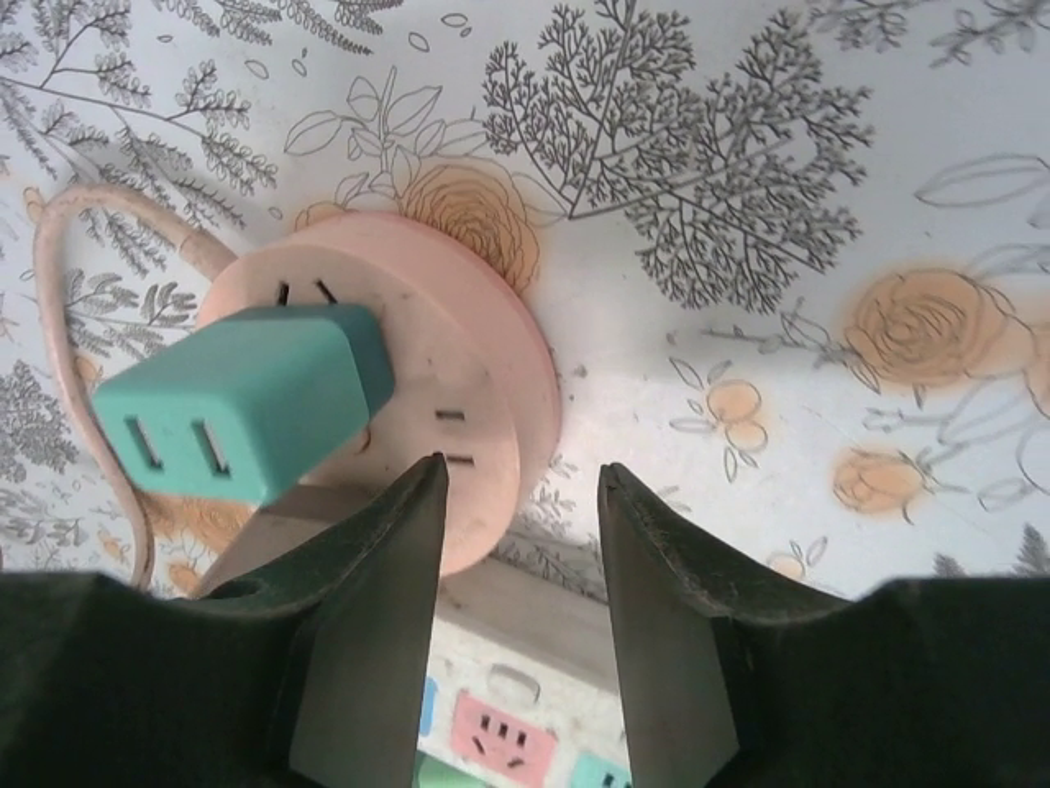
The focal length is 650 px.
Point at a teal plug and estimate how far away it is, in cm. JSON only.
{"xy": [235, 411], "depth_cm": 11.3}
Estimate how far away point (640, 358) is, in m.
0.16
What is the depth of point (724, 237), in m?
0.14
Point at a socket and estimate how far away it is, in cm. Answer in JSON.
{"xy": [476, 389], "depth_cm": 14.9}
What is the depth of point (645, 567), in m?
0.09
